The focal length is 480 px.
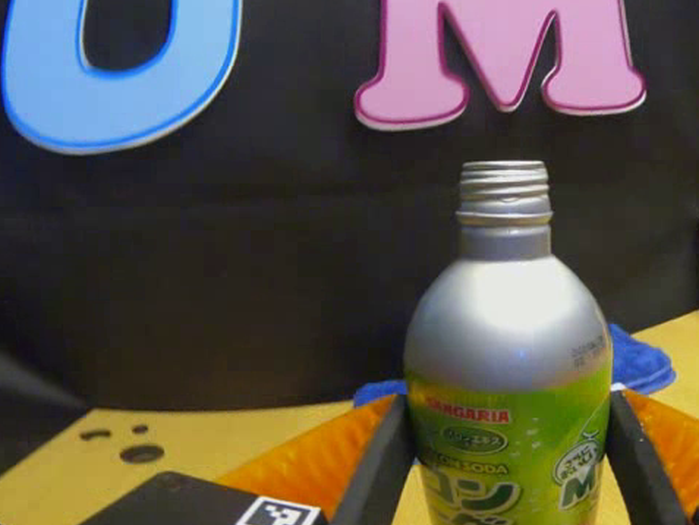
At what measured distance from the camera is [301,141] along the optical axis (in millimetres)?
392

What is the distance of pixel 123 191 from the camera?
0.401m

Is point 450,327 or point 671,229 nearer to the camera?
point 450,327

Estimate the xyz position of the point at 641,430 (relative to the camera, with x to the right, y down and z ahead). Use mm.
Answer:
(74, 57, 104)

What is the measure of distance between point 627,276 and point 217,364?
0.436 meters

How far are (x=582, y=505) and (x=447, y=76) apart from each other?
0.387m

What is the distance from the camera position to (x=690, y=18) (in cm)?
38.9

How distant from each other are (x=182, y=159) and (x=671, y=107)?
20.77 inches

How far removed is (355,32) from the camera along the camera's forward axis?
0.383 m

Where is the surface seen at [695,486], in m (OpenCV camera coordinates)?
(0.069, 0.064, 0.074)

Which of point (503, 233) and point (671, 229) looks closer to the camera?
point (503, 233)

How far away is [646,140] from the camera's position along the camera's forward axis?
1.376ft

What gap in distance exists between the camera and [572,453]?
10.9 cm

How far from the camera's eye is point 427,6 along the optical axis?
37.5 cm

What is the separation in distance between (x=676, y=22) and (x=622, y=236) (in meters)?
0.319

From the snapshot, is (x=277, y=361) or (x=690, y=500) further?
(x=277, y=361)

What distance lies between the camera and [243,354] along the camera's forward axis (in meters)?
0.418

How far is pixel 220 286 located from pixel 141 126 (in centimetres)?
17.4

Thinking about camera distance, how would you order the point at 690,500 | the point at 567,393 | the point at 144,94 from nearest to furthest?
1. the point at 690,500
2. the point at 567,393
3. the point at 144,94

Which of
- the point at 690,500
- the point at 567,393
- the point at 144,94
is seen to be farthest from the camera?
the point at 144,94

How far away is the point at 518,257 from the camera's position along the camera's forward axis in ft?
0.375

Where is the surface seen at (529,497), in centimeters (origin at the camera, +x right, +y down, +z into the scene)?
(4.3, 7.9, 11.3)

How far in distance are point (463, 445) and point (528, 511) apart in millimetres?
34
